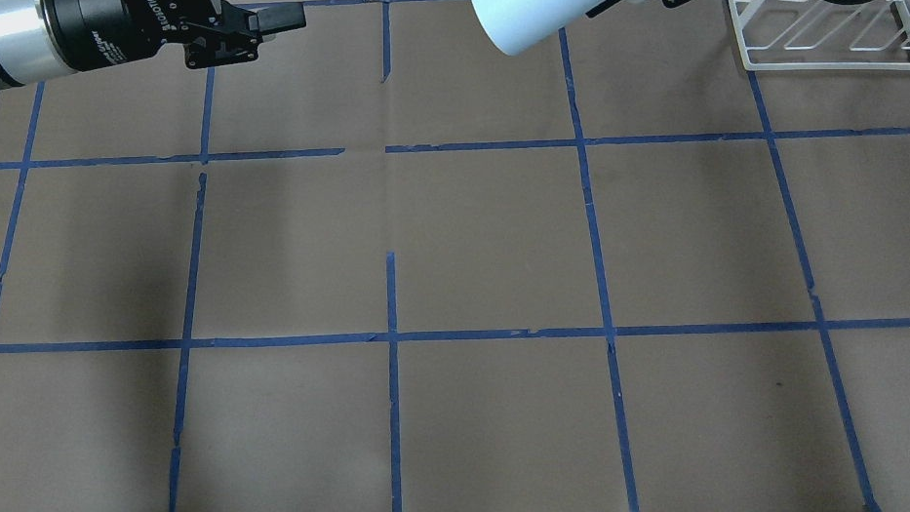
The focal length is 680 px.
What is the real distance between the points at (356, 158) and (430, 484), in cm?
38.9
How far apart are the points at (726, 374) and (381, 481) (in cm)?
39.3
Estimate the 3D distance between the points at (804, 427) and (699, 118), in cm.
37.2
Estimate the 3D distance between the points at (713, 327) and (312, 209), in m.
0.486
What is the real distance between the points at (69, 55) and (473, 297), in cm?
51.4
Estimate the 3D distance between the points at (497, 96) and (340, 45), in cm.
22.9
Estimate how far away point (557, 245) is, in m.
0.820
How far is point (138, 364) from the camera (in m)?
0.788
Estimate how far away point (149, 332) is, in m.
0.802
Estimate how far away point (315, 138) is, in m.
0.898
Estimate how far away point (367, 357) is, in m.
0.776
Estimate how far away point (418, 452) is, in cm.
73.1
